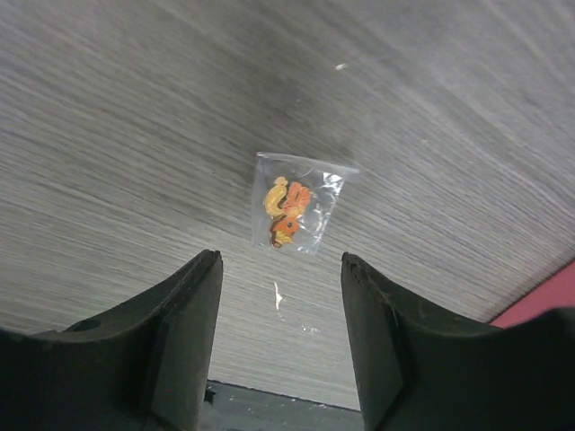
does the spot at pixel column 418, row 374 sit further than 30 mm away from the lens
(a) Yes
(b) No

(a) Yes

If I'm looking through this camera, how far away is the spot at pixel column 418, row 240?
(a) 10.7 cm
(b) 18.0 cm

(b) 18.0 cm

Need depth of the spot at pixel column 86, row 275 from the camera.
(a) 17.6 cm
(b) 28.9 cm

(a) 17.6 cm

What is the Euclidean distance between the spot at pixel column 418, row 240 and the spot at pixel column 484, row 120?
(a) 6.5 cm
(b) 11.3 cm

(a) 6.5 cm

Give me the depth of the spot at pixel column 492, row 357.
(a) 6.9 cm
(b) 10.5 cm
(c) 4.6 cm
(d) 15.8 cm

(c) 4.6 cm

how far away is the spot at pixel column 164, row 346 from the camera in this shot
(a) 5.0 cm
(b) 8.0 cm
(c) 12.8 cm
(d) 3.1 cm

(b) 8.0 cm

